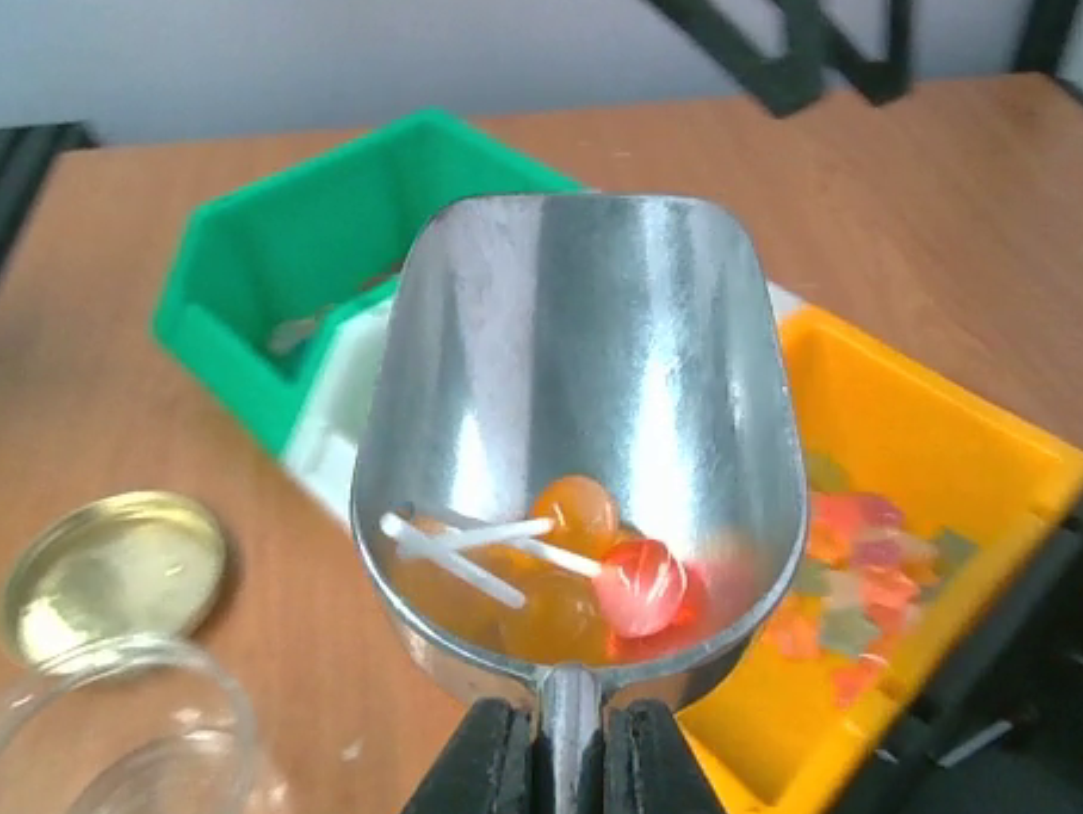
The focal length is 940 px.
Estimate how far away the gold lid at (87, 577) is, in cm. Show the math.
Physical size ≈ 8.7 cm
Endpoints: (3, 594), (225, 550)
Size in pixels = √((225 − 3)² + (594 − 550)²) = 226 px
Depth = focal length × physical size / size in pixels = 940 × 8.7 / 226 = 36.2 cm
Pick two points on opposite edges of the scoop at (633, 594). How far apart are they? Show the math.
Physical size ≈ 4.7 cm
Endpoints: (380, 594), (783, 594)
Size in pixels = 783 − 380 = 403 px
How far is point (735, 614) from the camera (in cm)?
11.0
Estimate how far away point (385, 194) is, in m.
0.505
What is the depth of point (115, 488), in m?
0.417
